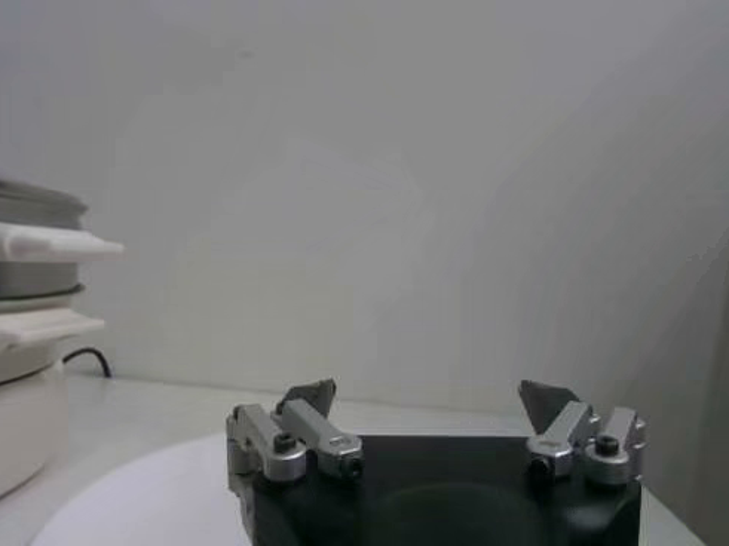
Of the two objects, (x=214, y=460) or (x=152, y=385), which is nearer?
(x=214, y=460)

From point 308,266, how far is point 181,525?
387mm

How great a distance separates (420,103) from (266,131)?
213 millimetres

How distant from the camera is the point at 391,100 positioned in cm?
65.7

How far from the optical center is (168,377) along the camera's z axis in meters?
0.700

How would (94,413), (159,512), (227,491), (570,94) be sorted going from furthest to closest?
(570,94)
(94,413)
(227,491)
(159,512)

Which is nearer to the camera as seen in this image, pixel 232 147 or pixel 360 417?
pixel 360 417

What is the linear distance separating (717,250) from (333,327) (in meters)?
0.548

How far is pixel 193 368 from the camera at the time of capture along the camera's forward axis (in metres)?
0.697

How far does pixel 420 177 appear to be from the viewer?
658 mm

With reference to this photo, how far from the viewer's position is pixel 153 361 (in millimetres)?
702

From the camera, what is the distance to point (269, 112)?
67.4 cm

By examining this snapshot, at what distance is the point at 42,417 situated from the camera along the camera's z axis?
38.7 centimetres

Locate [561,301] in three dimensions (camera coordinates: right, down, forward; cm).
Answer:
(27.5, 4.0, 65.4)

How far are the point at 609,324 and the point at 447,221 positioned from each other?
269 millimetres

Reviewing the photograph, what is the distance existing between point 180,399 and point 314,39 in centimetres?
50.3

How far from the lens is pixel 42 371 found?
38.6 cm

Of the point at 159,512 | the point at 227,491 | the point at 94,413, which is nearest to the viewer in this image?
the point at 159,512

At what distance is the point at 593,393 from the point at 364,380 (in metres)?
0.324

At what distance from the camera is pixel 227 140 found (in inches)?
26.81

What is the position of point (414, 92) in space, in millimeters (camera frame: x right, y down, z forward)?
(69, -243, 653)

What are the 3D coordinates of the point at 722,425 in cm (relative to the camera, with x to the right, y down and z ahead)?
(51.4, 21.9, 65.1)

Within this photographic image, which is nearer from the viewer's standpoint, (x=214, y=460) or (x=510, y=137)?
(x=214, y=460)
